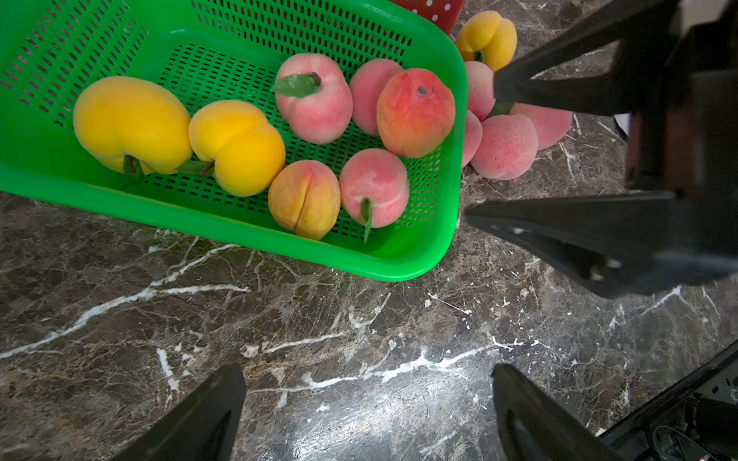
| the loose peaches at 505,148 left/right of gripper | right |
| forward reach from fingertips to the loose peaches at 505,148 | 25.7 cm |
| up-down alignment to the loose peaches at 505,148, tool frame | up 3.0 cm |
